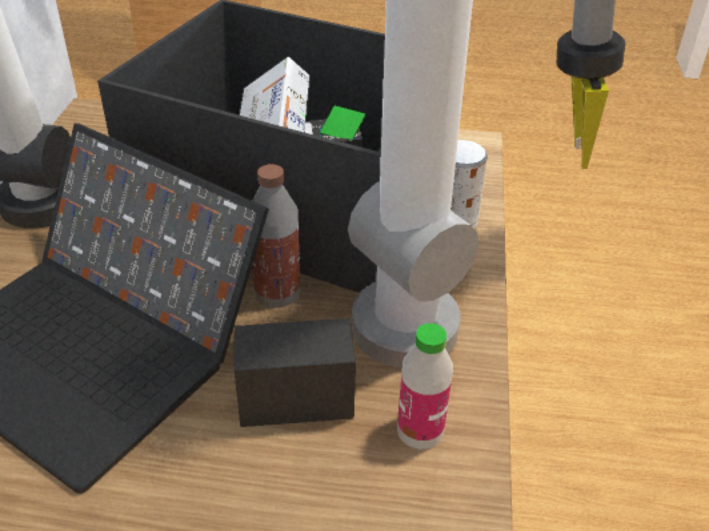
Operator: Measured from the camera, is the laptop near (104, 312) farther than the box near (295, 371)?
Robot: yes
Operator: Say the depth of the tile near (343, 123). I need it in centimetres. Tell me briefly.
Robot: Roughly 114.0 cm from the viewpoint.
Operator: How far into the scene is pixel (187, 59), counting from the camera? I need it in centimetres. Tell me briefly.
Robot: Close to 118.4 cm.
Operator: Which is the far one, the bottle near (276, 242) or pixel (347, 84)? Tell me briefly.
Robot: Pixel (347, 84), by depth.
